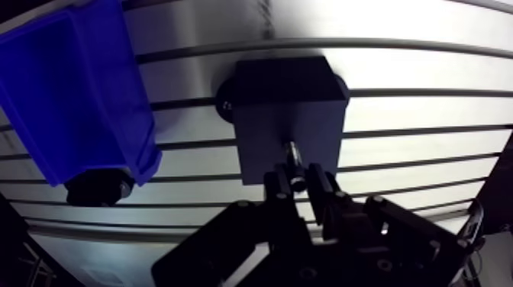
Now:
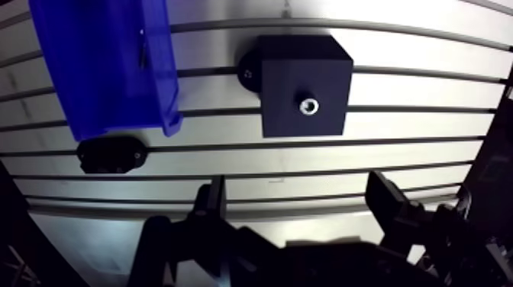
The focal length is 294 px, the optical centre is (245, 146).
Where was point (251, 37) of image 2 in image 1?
[229, 63]
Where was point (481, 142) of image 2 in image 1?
[496, 158]
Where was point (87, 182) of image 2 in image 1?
[80, 208]
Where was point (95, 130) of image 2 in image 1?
[73, 169]
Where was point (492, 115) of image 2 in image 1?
[510, 131]
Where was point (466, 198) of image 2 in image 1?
[477, 212]
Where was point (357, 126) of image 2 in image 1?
[355, 152]
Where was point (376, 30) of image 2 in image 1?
[378, 48]
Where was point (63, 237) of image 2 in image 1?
[64, 255]
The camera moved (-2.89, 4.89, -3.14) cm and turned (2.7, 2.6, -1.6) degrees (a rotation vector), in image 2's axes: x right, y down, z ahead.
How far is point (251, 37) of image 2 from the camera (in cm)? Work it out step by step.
Same point in image 1: (229, 63)
Lens distortion: too large to triangulate
Estimated depth: about 27.4 cm
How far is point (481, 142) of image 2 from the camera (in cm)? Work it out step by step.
Same point in image 1: (496, 158)
Lens distortion: too large to triangulate
Estimated depth: about 35.2 cm
